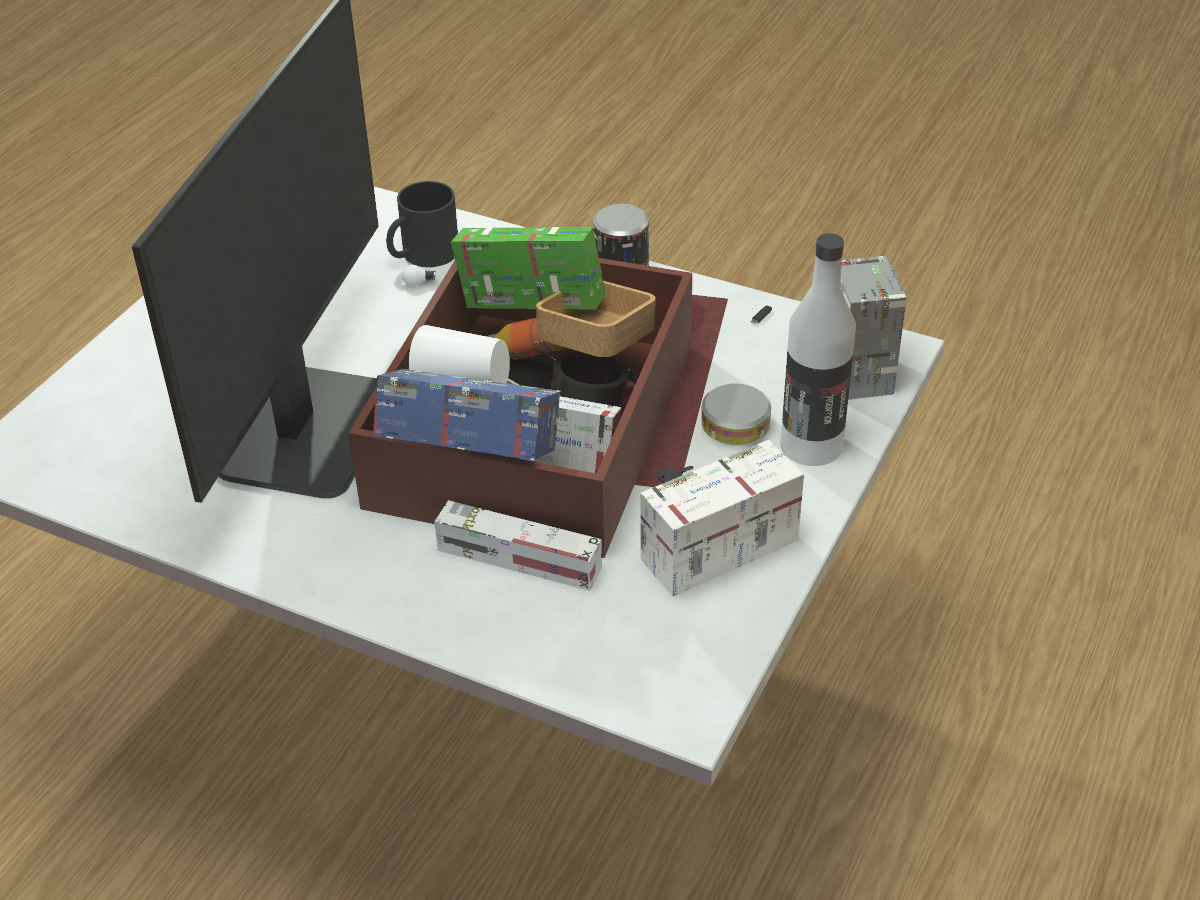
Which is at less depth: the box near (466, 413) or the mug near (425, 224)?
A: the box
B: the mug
A
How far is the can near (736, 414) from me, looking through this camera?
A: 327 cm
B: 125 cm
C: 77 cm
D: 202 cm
D
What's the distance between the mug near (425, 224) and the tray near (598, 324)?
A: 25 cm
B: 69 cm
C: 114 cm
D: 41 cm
D
